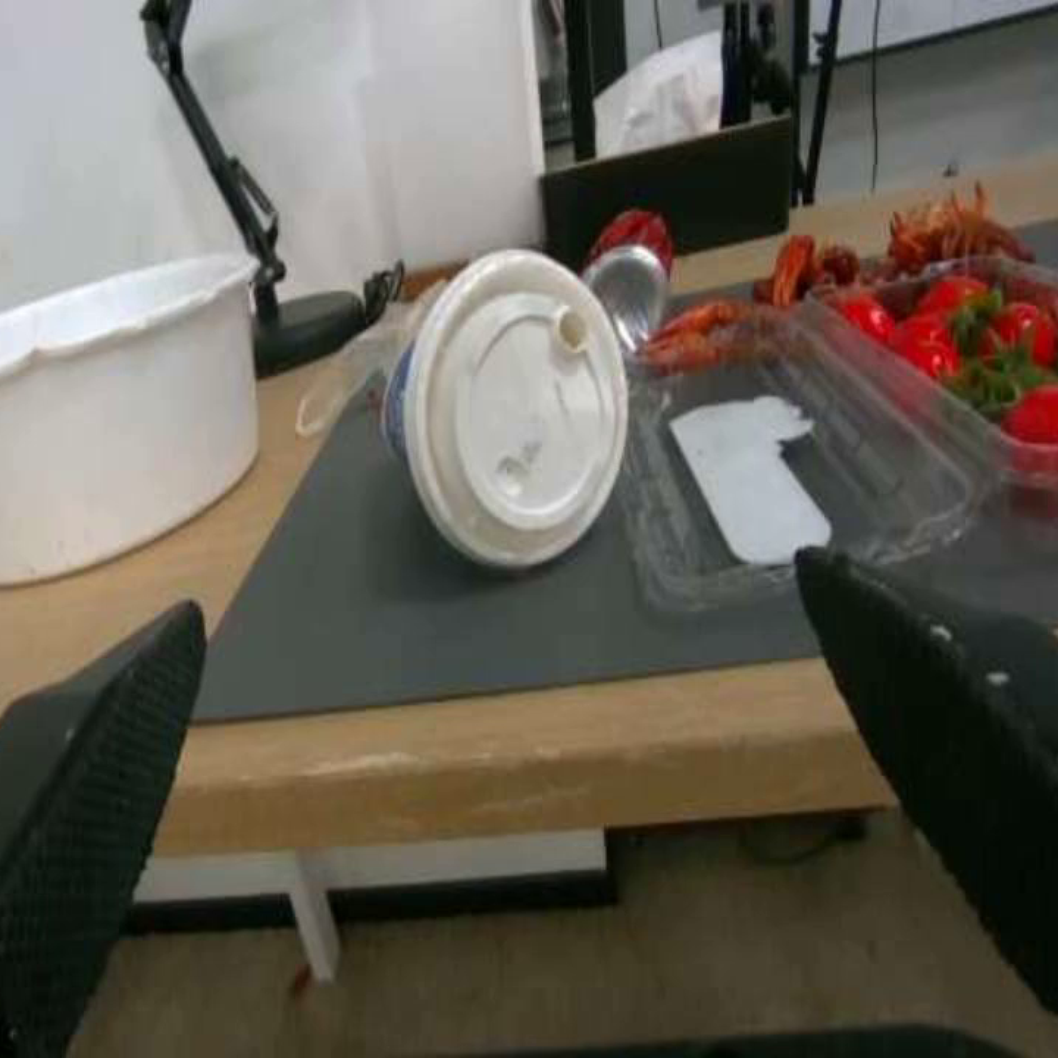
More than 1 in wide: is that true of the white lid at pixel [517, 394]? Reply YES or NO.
YES

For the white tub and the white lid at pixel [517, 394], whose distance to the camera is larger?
white tub

